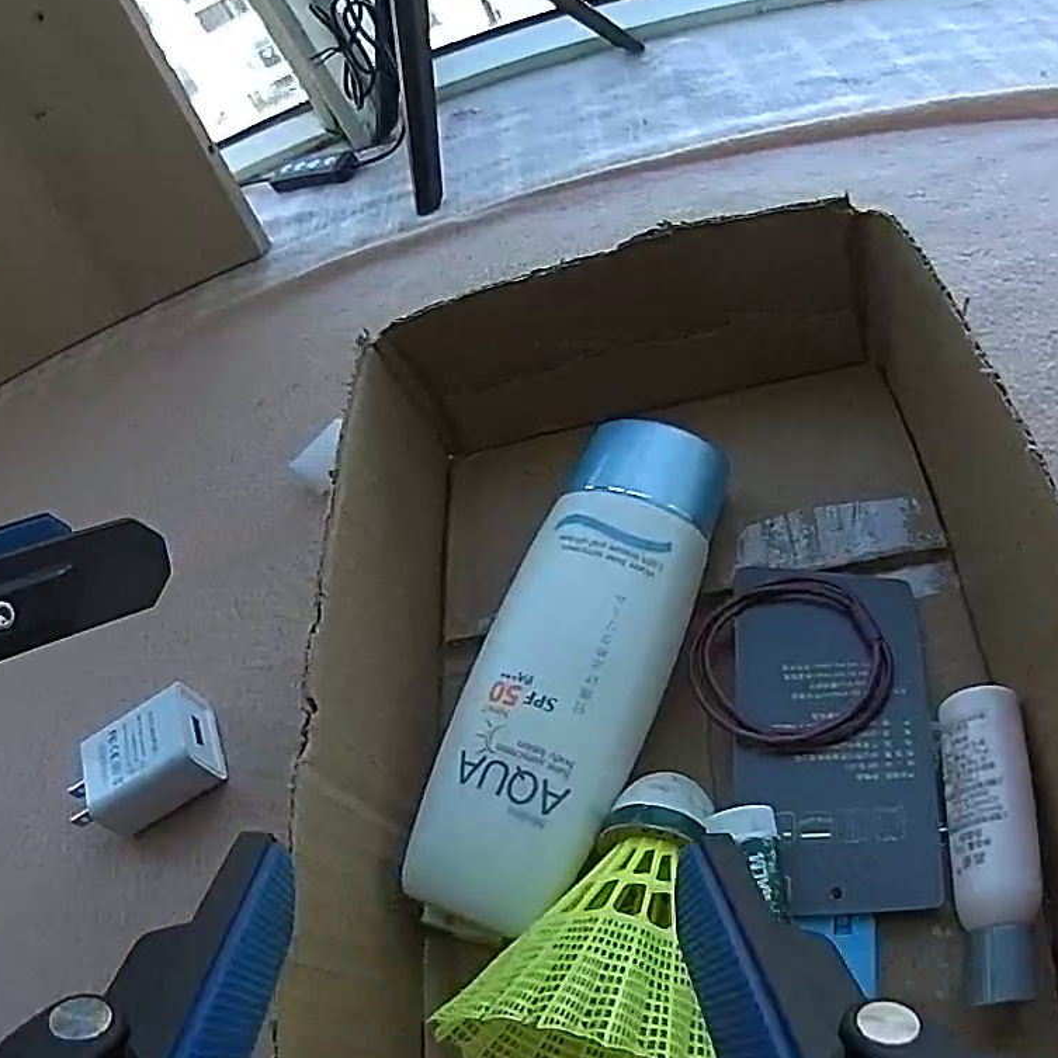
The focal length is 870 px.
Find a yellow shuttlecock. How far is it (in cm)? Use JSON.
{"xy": [589, 1019], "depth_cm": 14.8}
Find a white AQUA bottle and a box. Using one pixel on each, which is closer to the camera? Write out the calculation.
White AQUA bottle: at (573, 663), depth ≈ 20.9 cm
Box: at (808, 340), depth ≈ 25.7 cm
Comparison: 20.9 < 25.7
Answer: white AQUA bottle
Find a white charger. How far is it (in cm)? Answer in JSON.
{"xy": [152, 759], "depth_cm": 27.0}
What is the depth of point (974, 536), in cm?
19.9
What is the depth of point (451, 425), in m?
0.297
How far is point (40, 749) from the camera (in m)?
0.332
